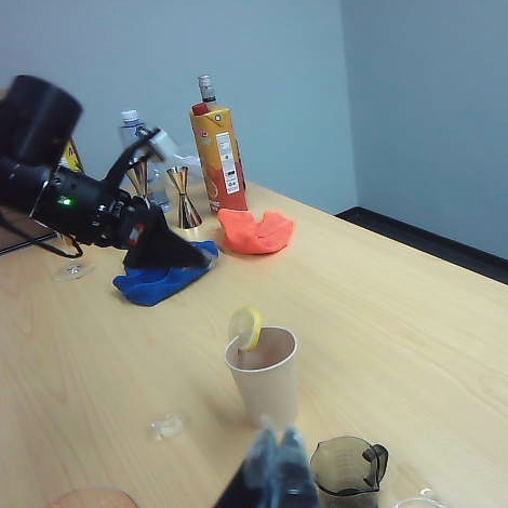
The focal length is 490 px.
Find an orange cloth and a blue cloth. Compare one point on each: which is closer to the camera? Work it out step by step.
Orange cloth: pixel (255, 230), depth ≈ 94.4 cm
Blue cloth: pixel (158, 278), depth ≈ 84.0 cm
Depths: 84.0 < 94.4
Closer to the camera: blue cloth
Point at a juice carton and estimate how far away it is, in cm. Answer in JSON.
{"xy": [216, 157], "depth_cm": 104.0}
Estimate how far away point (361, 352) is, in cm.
63.4
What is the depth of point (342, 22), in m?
2.445
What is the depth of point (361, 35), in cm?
236.4
